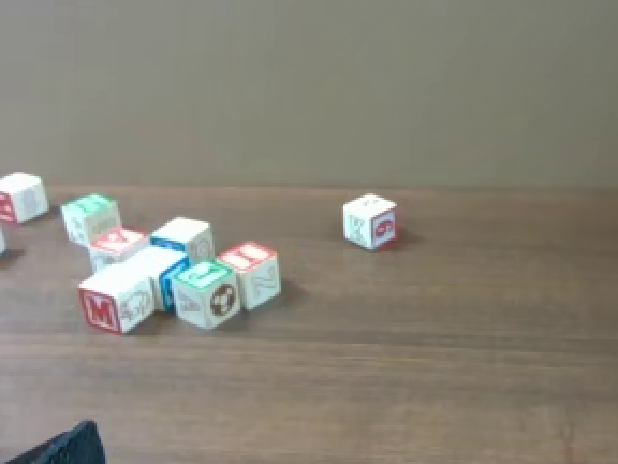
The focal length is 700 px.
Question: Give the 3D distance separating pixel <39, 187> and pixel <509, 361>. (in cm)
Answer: Best guess: 42.2 cm.

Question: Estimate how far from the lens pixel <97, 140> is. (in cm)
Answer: It's about 67.4 cm away.

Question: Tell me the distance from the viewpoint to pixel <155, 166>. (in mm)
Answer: 675 mm from the camera.

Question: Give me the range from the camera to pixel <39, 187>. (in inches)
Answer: Pixel <39, 187> sits about 24.7 in away.

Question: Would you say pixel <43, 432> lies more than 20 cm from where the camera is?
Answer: Yep

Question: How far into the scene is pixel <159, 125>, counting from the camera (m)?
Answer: I'd estimate 0.656 m.

